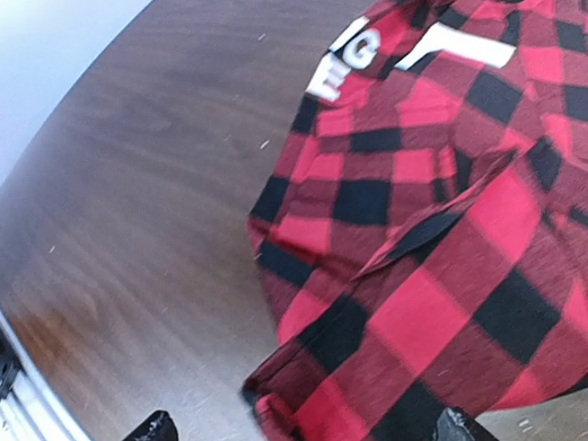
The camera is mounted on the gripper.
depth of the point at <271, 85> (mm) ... 346
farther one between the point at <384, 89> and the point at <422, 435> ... point at <384, 89>
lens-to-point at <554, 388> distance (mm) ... 160
